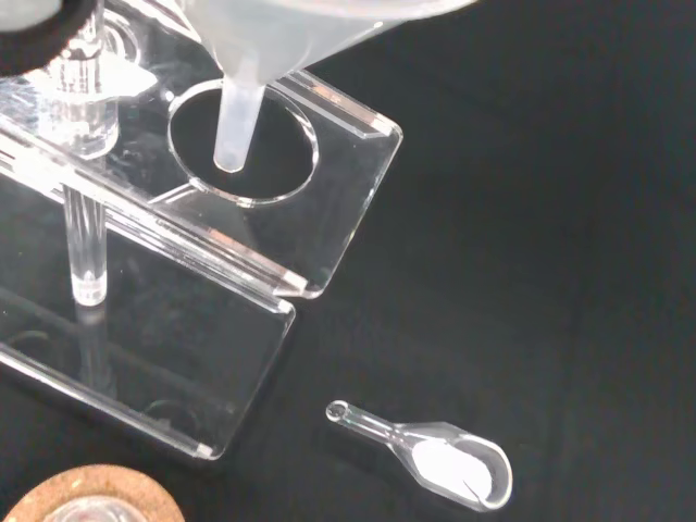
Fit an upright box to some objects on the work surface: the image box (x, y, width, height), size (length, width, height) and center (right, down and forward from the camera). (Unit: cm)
1. glass weighing scoop: [326, 400, 186, 112]; [10.4, 3.2, 1.8]; [3.8, 10.0, 35.4] cm

